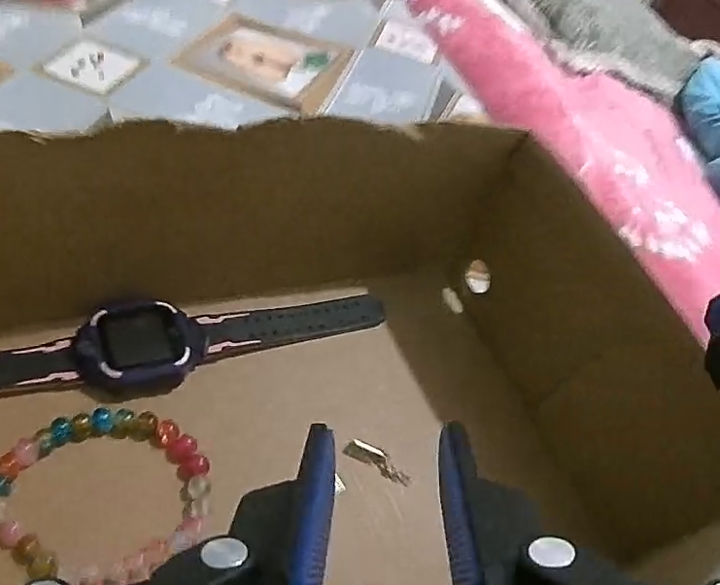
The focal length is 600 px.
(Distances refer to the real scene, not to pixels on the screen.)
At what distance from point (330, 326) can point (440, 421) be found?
75 mm

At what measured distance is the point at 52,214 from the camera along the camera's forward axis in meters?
0.203

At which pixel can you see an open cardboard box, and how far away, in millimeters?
[210,184], 233 millimeters

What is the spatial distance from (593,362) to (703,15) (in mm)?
2994

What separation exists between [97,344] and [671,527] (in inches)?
10.94

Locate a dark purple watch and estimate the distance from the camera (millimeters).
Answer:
(137, 341), 249 millimeters

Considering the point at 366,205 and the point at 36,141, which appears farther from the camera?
the point at 366,205

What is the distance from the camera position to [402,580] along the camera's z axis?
23.7 cm

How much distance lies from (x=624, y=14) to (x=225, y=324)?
0.836 meters

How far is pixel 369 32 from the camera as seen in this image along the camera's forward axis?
0.537 meters

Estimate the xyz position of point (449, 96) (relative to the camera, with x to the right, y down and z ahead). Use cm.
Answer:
(7.6, -17.0, 49.6)

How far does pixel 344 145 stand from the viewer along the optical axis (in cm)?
25.1

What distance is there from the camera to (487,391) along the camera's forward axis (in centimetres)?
32.5

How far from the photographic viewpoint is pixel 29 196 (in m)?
0.192

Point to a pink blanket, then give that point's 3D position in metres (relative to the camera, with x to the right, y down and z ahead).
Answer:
(579, 116), at (0.219, -0.178, 0.553)

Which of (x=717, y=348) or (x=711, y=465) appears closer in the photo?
(x=717, y=348)

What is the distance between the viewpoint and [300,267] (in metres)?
0.305

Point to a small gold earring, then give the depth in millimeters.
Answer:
[375, 458], 272 millimeters

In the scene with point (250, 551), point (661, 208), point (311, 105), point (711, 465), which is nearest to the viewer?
point (250, 551)

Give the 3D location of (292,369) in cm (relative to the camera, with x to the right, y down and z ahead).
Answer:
(-3.3, 3.7, 28.8)

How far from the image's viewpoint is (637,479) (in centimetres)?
26.0
